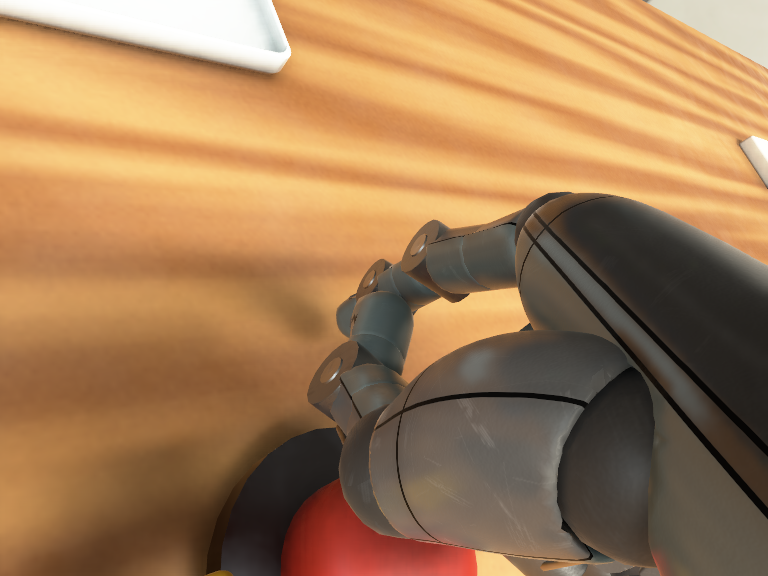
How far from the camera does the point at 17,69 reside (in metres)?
0.228

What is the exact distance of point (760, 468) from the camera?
0.065 m

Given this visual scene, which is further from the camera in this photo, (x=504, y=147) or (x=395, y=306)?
(x=504, y=147)

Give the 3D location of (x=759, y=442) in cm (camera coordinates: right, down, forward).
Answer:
(3.8, 1.6, 6.6)

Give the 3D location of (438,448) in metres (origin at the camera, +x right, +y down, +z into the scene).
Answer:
(0.008, 0.025, 0.100)

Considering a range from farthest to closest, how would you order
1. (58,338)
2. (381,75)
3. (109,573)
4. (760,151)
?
(760,151) > (381,75) > (58,338) > (109,573)

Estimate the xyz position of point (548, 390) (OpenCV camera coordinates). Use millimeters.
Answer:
(22, 14, 89)

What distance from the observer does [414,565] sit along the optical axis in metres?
0.175

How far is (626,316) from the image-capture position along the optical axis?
0.093 metres

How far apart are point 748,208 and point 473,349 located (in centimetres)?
66.2

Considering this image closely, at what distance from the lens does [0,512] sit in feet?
0.528

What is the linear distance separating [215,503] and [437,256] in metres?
0.098

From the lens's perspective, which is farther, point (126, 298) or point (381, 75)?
point (381, 75)

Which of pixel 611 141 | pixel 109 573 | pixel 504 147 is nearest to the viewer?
pixel 109 573

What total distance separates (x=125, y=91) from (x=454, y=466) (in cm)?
21.5

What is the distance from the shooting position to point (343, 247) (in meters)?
0.280

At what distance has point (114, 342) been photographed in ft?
0.654

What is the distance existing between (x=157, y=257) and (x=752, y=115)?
0.901 metres

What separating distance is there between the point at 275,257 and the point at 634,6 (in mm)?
721

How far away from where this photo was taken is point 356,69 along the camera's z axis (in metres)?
0.356

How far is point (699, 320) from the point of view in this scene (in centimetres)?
8.3

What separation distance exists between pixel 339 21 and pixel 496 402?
12.86 inches

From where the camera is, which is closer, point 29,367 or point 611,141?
point 29,367
